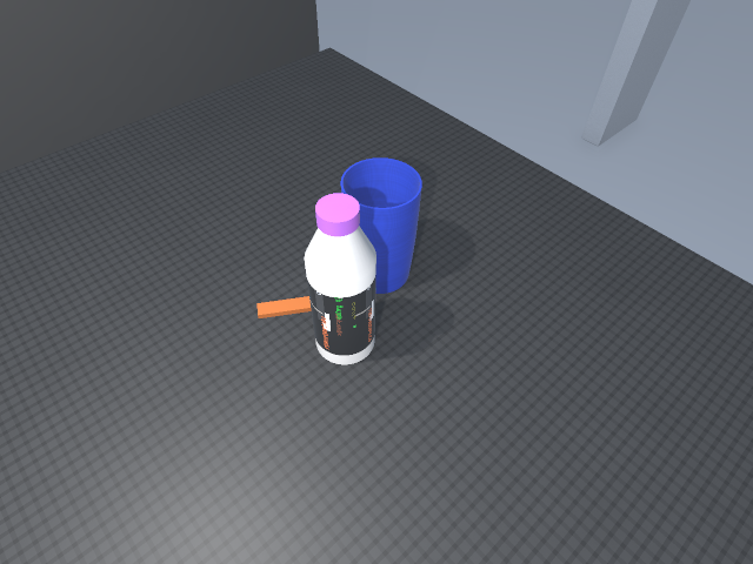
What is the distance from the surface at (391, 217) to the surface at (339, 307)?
9.0 centimetres.

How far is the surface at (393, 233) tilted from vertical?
1°.

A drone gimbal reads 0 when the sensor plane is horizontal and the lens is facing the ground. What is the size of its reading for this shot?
40°.

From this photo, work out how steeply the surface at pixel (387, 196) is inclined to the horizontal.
89°.

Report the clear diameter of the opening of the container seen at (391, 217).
6.6 centimetres.

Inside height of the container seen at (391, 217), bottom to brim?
10.7 centimetres.

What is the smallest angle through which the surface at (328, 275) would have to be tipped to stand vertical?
23°.

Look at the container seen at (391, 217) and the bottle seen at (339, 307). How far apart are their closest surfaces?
2.8 centimetres.

